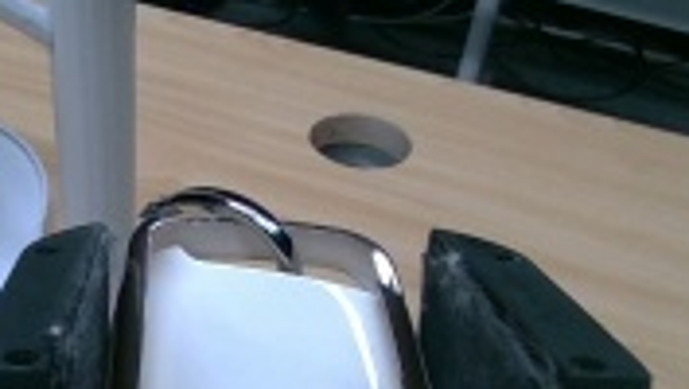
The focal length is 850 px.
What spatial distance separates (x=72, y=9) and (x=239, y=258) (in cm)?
8.6

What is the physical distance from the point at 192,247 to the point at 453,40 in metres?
1.948

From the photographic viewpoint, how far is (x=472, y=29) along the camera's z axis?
171.1 cm

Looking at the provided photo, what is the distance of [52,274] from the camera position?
8.6 centimetres

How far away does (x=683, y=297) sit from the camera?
1.186 feet

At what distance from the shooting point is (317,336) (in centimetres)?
10.0

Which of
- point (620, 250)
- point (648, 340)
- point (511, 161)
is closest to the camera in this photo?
point (648, 340)

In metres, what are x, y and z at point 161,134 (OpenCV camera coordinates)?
(-0.090, -0.030, 0.409)

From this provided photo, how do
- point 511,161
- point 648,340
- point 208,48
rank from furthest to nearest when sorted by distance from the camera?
point 208,48, point 511,161, point 648,340

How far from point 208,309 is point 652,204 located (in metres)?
0.349

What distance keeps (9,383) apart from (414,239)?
306mm

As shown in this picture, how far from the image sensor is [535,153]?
437 millimetres

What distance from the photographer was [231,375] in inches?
3.67

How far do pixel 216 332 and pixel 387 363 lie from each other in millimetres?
20

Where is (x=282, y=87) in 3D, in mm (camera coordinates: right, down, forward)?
(-35, -57, 460)

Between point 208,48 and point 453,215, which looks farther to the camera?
point 208,48

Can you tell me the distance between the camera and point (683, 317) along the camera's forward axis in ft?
1.157

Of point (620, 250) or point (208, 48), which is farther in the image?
point (208, 48)

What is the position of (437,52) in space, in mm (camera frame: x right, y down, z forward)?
(195, -309, 1961)

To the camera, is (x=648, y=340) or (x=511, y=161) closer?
(x=648, y=340)

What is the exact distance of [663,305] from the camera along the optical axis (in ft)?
1.170

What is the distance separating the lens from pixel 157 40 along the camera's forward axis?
48.8 cm

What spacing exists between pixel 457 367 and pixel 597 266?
0.290m
